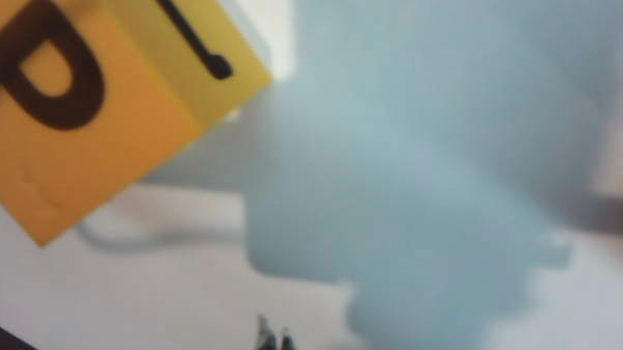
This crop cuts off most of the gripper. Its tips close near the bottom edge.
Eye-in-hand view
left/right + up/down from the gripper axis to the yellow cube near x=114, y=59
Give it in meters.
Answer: left: 0.030 m; up: 0.052 m
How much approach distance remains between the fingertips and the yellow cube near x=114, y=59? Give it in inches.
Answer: 0.9 in
